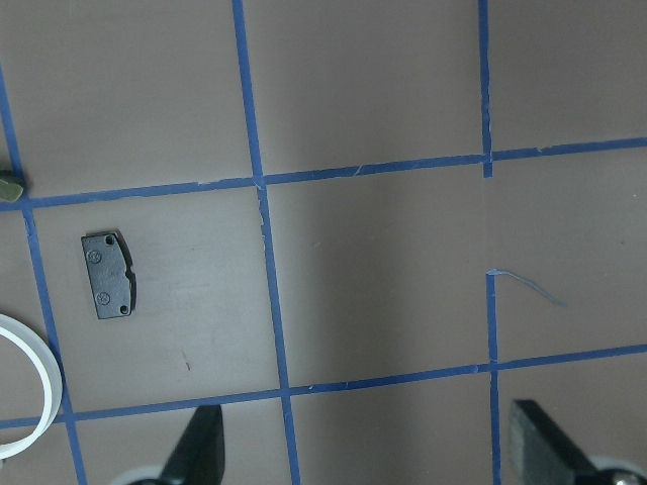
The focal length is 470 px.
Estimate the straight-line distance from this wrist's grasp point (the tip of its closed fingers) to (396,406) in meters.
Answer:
0.411

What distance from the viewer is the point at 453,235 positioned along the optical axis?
1.683ft

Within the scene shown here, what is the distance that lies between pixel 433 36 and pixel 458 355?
34.6 centimetres

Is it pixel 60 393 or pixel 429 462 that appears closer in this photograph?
pixel 60 393

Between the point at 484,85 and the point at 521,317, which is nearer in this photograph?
the point at 484,85

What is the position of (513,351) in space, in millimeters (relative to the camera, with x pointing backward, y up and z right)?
(-541, -123, 216)

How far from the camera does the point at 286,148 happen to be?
1.596 feet

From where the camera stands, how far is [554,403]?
0.556 m

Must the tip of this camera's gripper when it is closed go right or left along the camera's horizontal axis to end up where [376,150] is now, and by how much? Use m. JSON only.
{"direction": "right", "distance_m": 0.040}

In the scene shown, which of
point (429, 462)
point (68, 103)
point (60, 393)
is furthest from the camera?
point (429, 462)

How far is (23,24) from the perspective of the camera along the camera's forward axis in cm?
45.1

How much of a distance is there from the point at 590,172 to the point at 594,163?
10 mm

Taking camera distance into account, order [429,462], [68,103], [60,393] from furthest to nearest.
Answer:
[429,462]
[60,393]
[68,103]

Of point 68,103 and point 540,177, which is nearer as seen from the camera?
point 68,103

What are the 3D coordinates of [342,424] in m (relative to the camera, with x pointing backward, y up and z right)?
(-0.544, -0.210, 0.019)

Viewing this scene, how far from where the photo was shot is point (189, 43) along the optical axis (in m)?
0.463

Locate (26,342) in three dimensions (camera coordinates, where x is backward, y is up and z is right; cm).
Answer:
(-48.5, -10.1, -31.1)

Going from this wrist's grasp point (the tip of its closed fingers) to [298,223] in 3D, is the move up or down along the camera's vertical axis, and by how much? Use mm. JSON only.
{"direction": "up", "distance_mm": 79}

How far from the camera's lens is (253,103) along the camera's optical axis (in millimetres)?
477

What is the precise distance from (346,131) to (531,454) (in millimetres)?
400

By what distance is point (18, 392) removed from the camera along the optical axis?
1.682ft

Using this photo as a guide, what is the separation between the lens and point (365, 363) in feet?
1.746

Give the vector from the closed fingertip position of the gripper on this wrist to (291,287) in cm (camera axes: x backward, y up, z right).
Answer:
(-35.2, 1.0, -5.0)

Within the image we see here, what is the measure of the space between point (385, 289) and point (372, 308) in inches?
1.03

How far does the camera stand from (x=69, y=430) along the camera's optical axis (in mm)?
524

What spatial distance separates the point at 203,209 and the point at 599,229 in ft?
1.429

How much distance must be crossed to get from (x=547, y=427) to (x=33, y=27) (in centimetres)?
54.0
